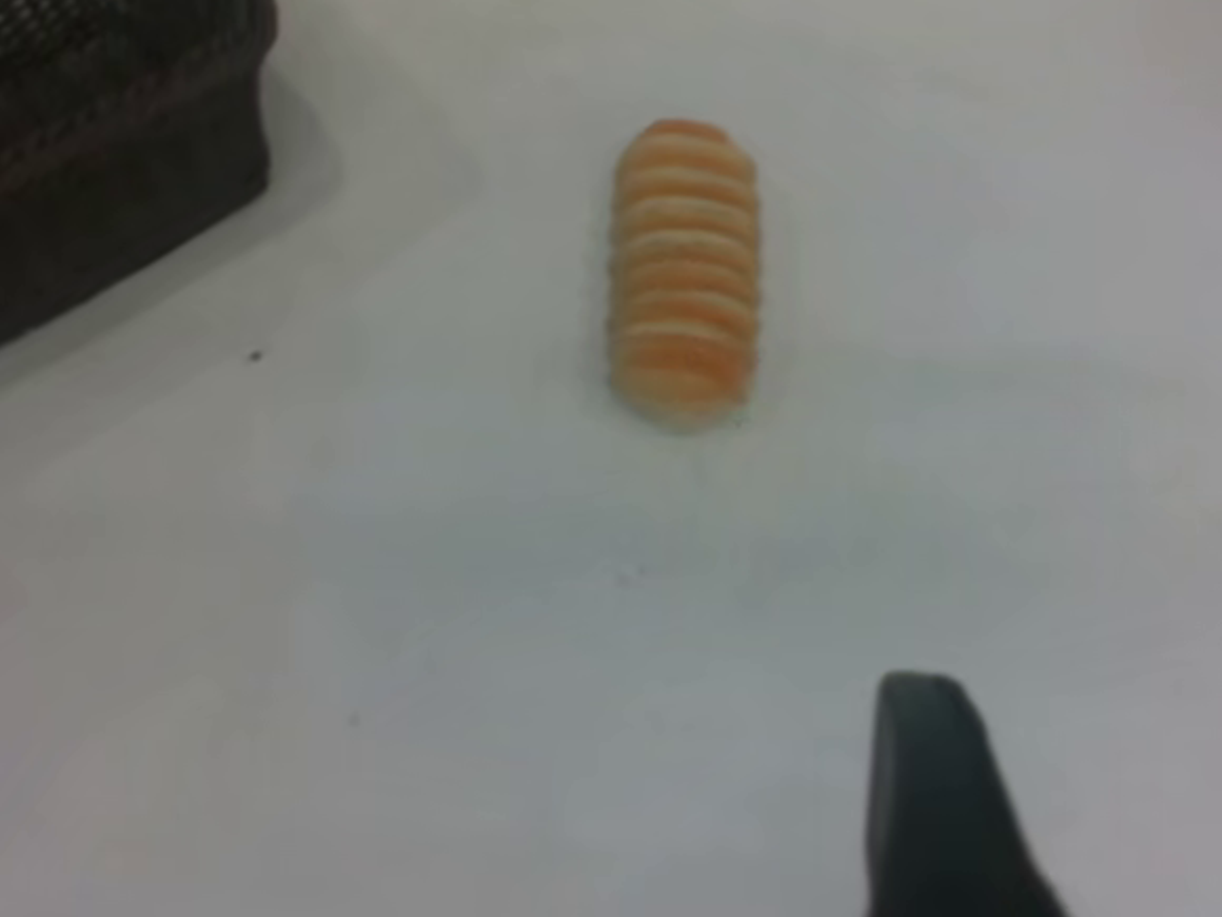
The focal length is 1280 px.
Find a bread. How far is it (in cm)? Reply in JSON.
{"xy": [690, 266], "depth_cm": 52.0}
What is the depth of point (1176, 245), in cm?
56.8
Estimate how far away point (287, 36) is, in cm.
66.0
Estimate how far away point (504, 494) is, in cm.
52.1
